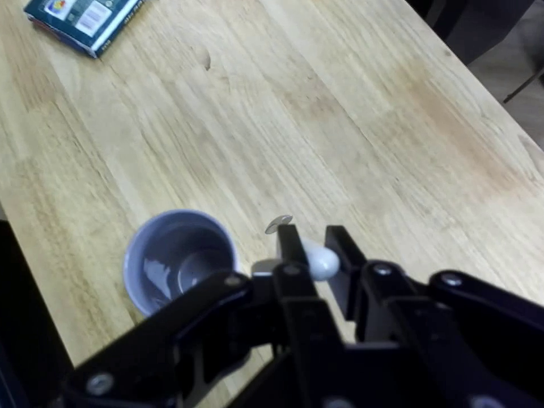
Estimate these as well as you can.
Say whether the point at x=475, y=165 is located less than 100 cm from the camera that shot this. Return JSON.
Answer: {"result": true}
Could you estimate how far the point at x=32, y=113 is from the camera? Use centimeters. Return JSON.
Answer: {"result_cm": 46.9}
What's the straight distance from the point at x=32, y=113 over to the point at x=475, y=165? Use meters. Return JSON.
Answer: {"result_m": 0.496}
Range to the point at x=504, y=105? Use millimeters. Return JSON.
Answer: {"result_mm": 1243}
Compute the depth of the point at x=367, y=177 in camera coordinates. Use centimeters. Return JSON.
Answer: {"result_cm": 44.3}
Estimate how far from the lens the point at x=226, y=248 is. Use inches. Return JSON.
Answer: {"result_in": 15.4}
